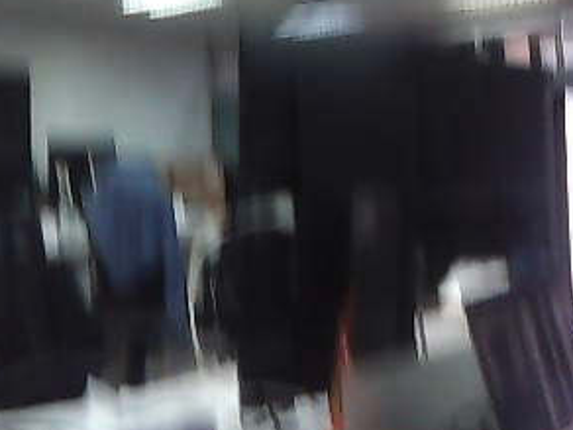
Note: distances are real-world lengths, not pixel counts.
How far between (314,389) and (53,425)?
397 mm

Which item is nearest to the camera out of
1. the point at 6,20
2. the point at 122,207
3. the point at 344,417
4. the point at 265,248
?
the point at 344,417

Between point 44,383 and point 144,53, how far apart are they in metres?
3.547

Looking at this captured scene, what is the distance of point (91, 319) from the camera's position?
2.407m

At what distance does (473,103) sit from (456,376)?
18.22 inches

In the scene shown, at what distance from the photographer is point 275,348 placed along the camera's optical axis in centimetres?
122.1

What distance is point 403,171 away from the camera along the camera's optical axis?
1262 mm

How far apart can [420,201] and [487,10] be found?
428.5cm

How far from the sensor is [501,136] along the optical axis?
1512 millimetres

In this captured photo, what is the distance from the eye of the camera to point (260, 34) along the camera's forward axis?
3.865ft

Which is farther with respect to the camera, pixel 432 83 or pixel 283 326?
pixel 432 83

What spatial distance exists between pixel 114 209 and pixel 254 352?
2.531m

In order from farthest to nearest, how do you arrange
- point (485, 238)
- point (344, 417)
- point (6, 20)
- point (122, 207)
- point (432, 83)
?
point (6, 20)
point (122, 207)
point (485, 238)
point (432, 83)
point (344, 417)

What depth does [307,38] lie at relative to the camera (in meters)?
1.195

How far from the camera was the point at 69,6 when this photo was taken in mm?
5069

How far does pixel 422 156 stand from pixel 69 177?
3.874 m

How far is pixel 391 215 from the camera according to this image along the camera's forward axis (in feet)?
4.072

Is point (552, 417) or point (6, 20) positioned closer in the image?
point (552, 417)

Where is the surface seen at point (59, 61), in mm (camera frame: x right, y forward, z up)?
(-1312, 5052, 882)

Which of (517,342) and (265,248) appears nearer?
(517,342)

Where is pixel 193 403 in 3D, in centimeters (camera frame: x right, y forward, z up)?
(-15.2, 148.4, -30.3)

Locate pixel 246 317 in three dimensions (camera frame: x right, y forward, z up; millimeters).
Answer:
(-54, 1210, -135)

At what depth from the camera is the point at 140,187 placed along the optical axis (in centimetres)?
365.8
